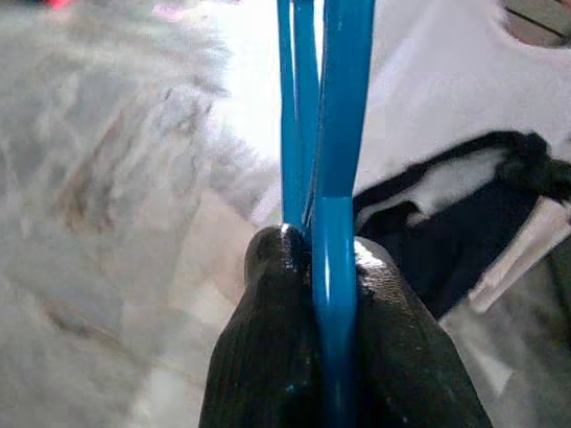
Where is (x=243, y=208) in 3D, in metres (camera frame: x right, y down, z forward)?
(-0.113, -0.015, 1.146)

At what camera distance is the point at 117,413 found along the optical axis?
71.0 centimetres

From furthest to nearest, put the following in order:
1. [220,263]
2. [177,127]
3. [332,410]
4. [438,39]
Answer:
[177,127] > [220,263] > [438,39] > [332,410]

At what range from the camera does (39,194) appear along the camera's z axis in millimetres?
959

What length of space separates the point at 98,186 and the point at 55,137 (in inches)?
8.06

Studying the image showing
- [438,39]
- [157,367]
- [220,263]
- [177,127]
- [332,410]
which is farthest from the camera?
[177,127]

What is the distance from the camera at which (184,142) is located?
126.2cm

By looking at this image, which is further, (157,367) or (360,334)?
(157,367)

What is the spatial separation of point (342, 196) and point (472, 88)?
0.542m

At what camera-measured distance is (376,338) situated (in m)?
0.060

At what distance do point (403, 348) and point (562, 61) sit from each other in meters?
0.515

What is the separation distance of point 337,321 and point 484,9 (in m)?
0.596

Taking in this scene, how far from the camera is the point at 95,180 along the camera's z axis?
1.042 m

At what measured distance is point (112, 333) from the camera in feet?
2.638

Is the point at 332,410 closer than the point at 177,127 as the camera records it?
Yes

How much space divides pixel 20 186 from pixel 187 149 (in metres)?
0.441

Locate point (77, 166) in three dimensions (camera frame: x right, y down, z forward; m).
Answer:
(-0.516, -0.118, 1.053)

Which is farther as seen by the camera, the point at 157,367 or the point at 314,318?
the point at 157,367

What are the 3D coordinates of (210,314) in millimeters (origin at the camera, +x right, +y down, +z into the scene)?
(-159, 213, 891)

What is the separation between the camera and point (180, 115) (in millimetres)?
1349

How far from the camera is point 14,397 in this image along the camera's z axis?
677mm

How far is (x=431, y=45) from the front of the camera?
1.958 ft

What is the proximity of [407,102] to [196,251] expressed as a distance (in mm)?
590
